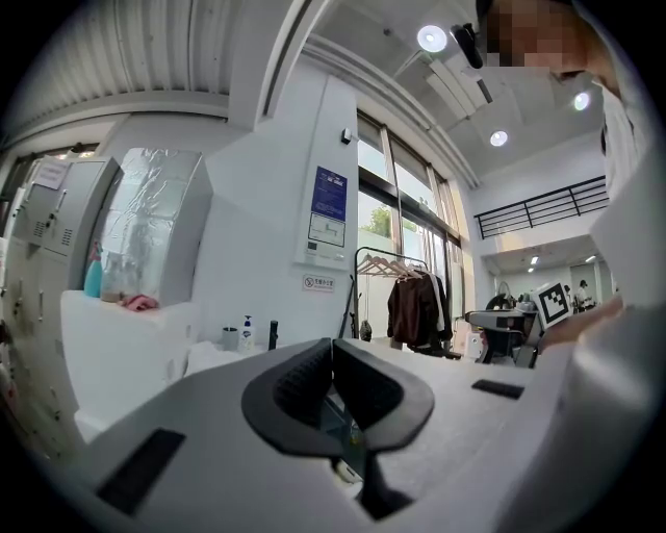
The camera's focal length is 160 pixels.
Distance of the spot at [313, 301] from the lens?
42.7 inches, roughly.

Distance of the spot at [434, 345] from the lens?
46.4 inches, roughly.

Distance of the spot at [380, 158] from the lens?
96.9 inches, roughly.

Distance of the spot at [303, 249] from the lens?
41.7 inches, roughly.

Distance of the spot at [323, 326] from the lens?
43.1 inches, roughly.

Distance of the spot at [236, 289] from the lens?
33.5 inches, roughly.

